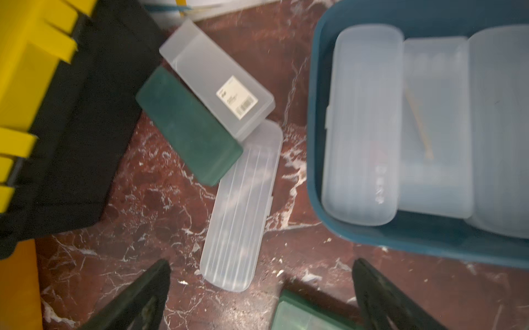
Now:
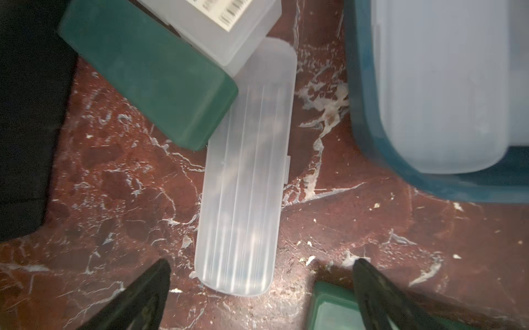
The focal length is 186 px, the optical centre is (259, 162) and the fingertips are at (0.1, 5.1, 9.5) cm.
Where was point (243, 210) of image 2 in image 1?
[237, 230]
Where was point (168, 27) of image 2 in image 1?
[206, 108]
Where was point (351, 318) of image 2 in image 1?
[305, 317]
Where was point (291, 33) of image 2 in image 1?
[283, 115]
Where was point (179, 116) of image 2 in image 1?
[204, 165]
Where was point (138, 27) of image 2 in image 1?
[187, 105]
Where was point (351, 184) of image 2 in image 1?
[313, 222]
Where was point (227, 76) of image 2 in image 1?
[236, 143]
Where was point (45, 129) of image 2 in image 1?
[113, 156]
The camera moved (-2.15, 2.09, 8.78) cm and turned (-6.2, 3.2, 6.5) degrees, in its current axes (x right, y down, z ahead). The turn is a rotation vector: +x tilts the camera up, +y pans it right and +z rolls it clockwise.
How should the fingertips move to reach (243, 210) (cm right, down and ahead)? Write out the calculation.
Same point in image 1: (237, 230)
Lens distortion: small
Corrected for the turn = (237, 230) rotated by (6.2, -3.2, -6.5) degrees = (234, 211)
Parallax in x = 234 − 243 = -9 px, too small to triangulate
Depth ≈ 18.2 cm
Right of the camera ≈ -1.6 cm
Down from the camera ≈ 4.4 cm
Offset = (right, down, depth) − fingertips = (-1.6, 4.4, 18.2) − (0.1, 5.1, 9.5) = (-1.7, -0.7, 8.7) cm
Is that point where the fingertips would close? no
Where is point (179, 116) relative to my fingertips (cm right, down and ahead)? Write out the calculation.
Same point in image 1: (204, 165)
Lens distortion: small, but non-square pixels can throw off triangulation
Depth ≈ 15.2 cm
Right of the camera ≈ -6.5 cm
Down from the camera ≈ -3.5 cm
Offset = (right, down, depth) − fingertips = (-6.5, -3.5, 15.2) − (0.1, 5.1, 9.5) = (-6.6, -8.6, 5.7) cm
Is that point where the fingertips would close? no
